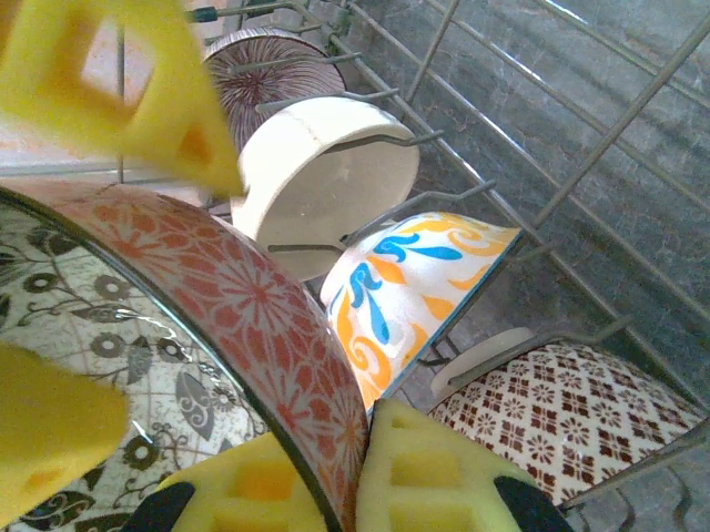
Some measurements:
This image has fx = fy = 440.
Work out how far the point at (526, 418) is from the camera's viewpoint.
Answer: 14.4 centimetres
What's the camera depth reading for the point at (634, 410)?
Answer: 13.9 centimetres
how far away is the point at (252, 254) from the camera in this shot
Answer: 7.6 centimetres
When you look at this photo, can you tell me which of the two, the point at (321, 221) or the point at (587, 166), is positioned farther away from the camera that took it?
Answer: the point at (321, 221)
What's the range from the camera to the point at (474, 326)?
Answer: 29.4 centimetres
